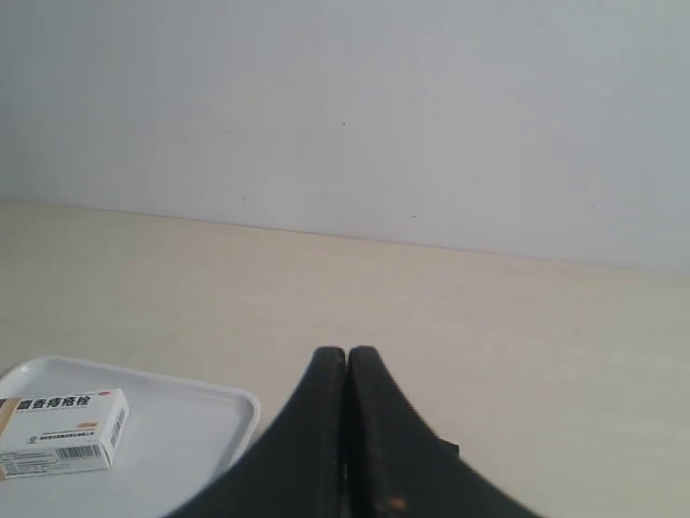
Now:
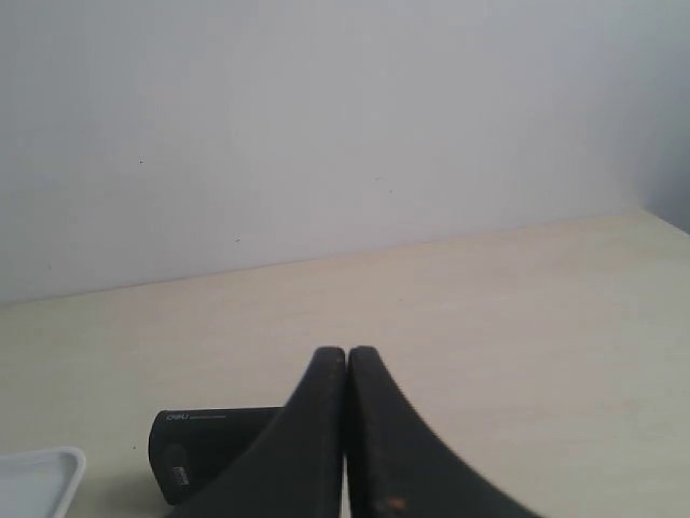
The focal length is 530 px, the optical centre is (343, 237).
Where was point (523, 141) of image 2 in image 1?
out of view
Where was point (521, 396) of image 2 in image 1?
out of view
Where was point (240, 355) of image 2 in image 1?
[400, 343]
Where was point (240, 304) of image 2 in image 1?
[406, 284]
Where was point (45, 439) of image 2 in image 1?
[228, 372]
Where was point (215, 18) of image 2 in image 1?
out of view
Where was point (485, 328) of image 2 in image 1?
[666, 398]
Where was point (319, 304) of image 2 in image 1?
[485, 309]
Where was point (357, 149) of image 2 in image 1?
[568, 156]
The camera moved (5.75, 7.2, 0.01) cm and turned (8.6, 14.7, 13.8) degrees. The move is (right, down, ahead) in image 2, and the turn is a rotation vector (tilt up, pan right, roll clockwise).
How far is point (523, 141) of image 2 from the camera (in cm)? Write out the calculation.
Same point in image 1: out of view, so can't triangulate
Depth ≈ 66.6 cm
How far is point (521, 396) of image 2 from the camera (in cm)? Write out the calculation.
Same point in image 1: out of view, so can't triangulate
Depth ≈ 42.9 cm
